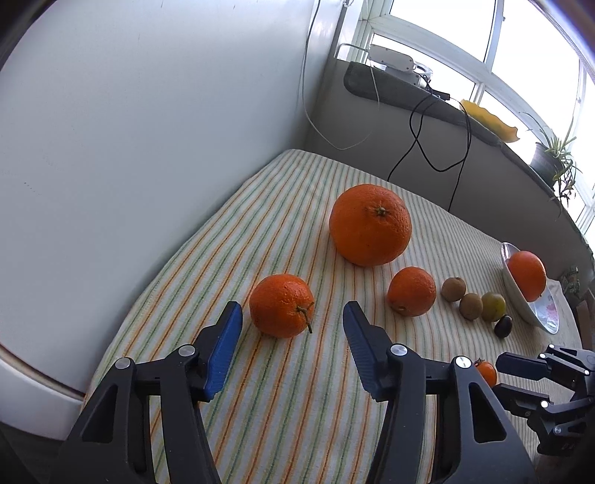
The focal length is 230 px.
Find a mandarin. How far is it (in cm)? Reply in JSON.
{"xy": [282, 310], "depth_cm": 10.9}
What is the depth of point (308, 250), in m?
0.187
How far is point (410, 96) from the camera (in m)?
0.380
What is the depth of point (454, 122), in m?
0.373
